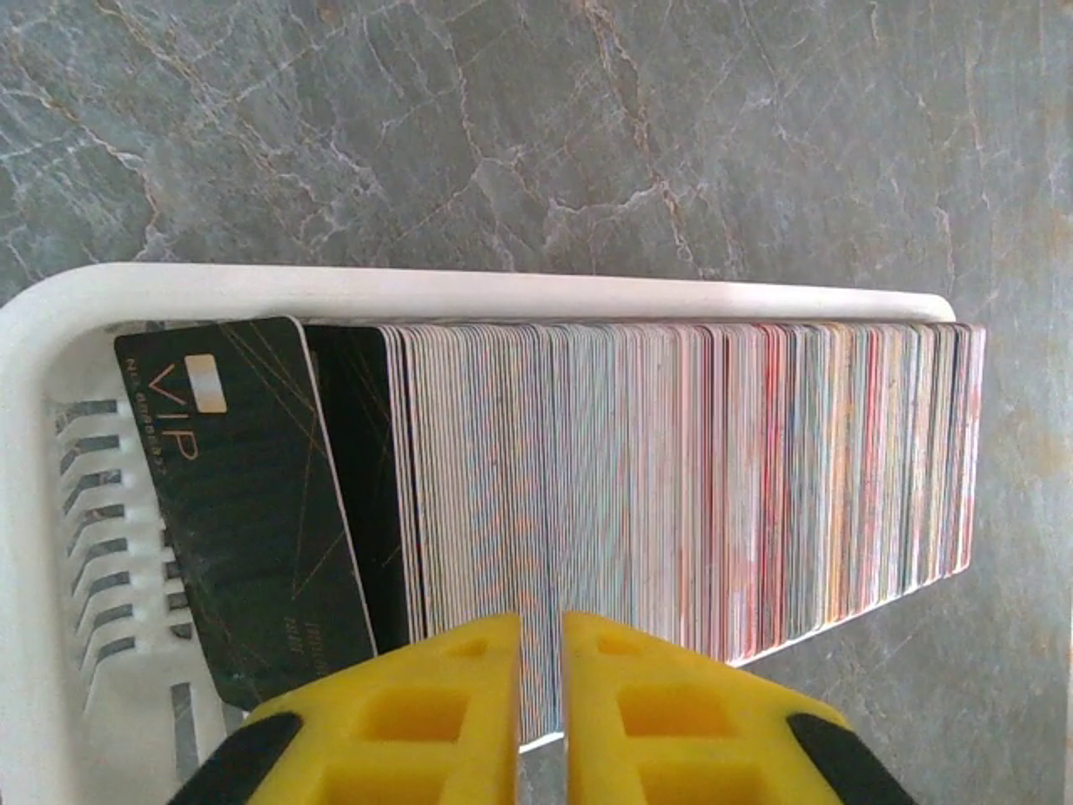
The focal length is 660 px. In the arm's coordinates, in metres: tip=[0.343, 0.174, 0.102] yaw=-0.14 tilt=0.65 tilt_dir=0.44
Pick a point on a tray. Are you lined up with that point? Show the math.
Tray: pixel (419, 289)
Where the gripper would land if lowered vertically: (459, 578)
Error right in the image ~ 0.000 m
Error up in the image ~ 0.052 m
Image right, in the arm's axes = (cos(yaw), sin(yaw)) = (cos(-0.14), sin(-0.14)) = (0.990, -0.140)
Image up, in the arm's axes = (-sin(yaw), cos(yaw)) = (0.140, 0.990)
Move = error right * image right + error up * image up = 0.000 * (0.990, -0.140) + 0.052 * (0.140, 0.990) = (0.007, 0.051) m
New position = tip + move = (0.343, 0.174) + (0.007, 0.051) = (0.350, 0.225) m
Distance to move = sqrt(0.007**2 + 0.051**2) = 0.051 m
Lined up (within 0.02 m)? 0.051 >= 0.02, so no
